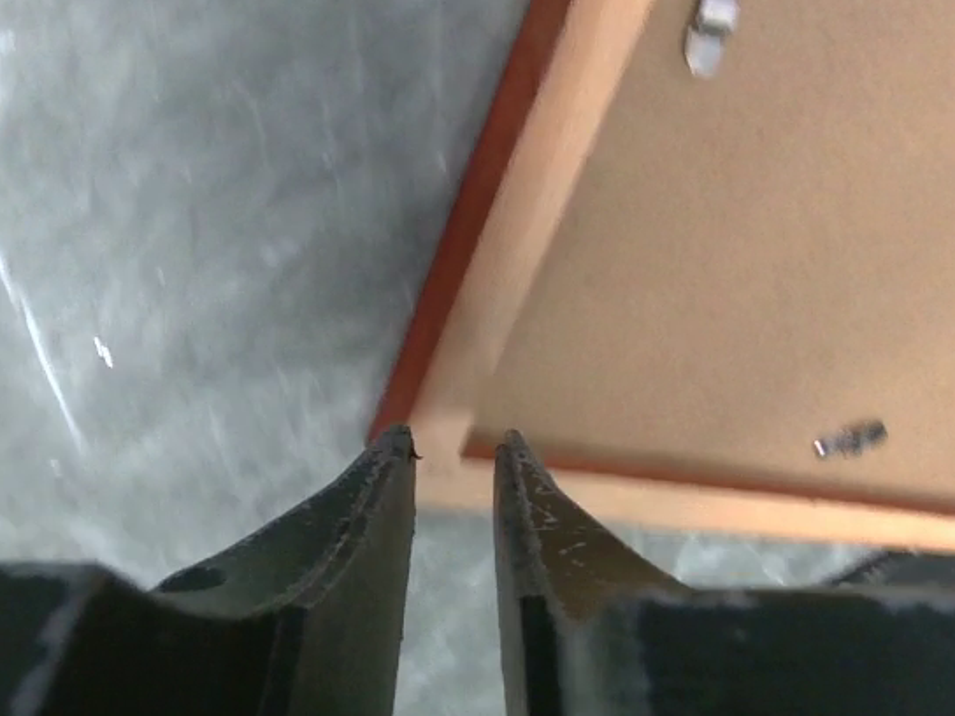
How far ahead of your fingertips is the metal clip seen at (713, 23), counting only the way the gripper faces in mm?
59 mm
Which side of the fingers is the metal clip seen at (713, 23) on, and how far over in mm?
right: 49 mm
